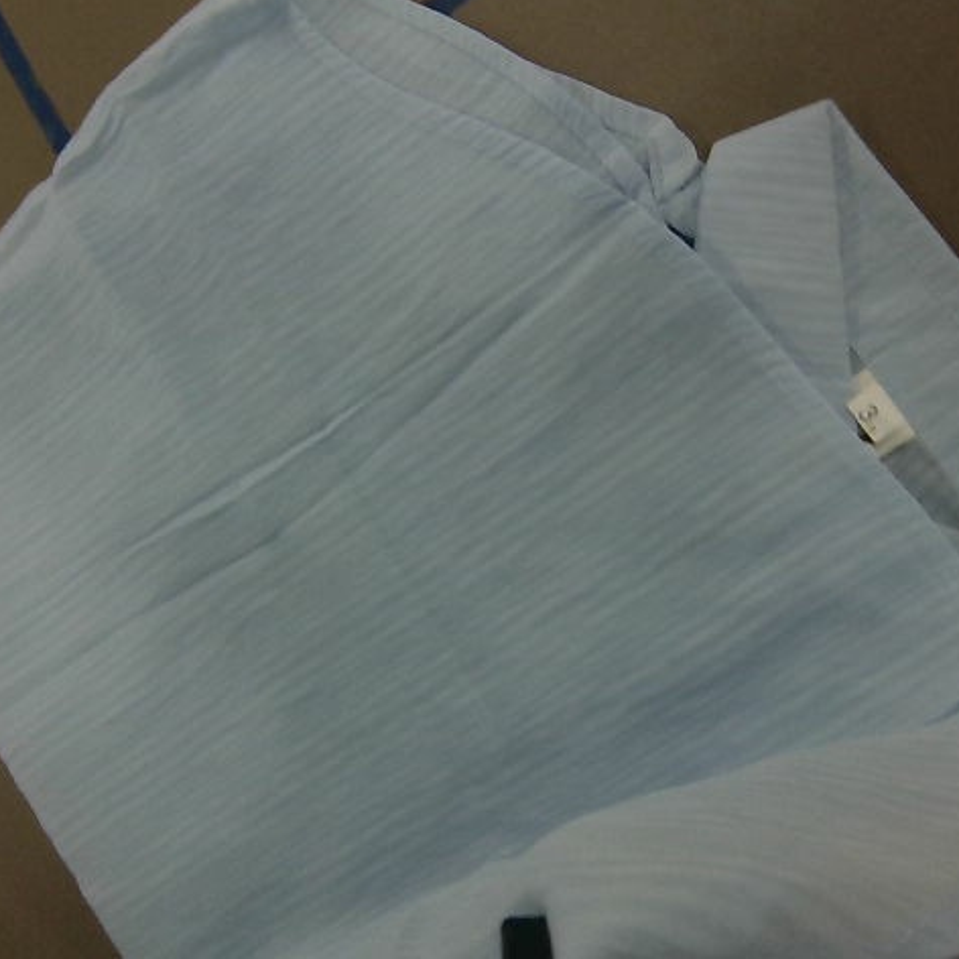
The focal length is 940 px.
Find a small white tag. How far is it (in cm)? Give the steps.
Pixel: (878, 415)
Edges: (854, 377), (898, 446)
Apparent size = sqrt((898 - 854)^2 + (446 - 377)^2) = 82 px
Physical size ≈ 2.5 cm
Depth = focal length * physical size / apparent size = 940 * 2.5 / 82 = 28.7 cm
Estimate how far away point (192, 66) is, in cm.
36.0
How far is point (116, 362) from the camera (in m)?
0.37
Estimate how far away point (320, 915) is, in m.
0.34
